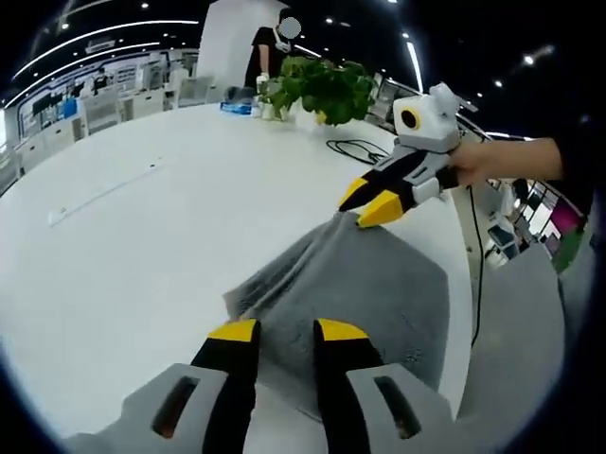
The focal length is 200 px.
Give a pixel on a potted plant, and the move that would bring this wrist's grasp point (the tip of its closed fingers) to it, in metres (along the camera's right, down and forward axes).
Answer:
(318, 86), offset (0.072, -0.484, 0.366)

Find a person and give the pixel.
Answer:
(266, 46)

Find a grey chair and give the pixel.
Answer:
(516,312)

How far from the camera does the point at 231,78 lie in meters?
2.195

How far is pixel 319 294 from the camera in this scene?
0.479ft

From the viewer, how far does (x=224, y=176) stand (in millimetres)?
312

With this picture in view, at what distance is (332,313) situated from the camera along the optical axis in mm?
132

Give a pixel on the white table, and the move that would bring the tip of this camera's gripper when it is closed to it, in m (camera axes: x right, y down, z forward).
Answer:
[142, 247], offset (-0.168, -0.031, 0.051)

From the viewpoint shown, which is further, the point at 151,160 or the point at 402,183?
the point at 151,160

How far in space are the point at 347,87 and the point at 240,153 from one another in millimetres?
392

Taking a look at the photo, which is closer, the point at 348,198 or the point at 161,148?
the point at 348,198

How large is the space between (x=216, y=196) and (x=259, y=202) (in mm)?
64

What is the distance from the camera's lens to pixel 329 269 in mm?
165

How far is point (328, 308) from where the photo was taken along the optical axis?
135 millimetres

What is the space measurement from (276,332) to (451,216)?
0.563 m

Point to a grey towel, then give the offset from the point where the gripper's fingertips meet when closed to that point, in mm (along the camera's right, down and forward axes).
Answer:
[365,285], offset (59, -6, 28)

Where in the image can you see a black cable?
(352, 148)

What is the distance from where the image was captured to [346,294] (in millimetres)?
145

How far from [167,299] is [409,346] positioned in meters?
0.205

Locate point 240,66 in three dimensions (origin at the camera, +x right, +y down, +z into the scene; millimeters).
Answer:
(-787, -2314, 2054)

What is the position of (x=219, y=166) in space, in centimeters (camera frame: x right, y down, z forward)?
(-13.8, -11.4, 33.2)

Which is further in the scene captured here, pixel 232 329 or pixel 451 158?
pixel 451 158

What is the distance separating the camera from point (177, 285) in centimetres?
15.9
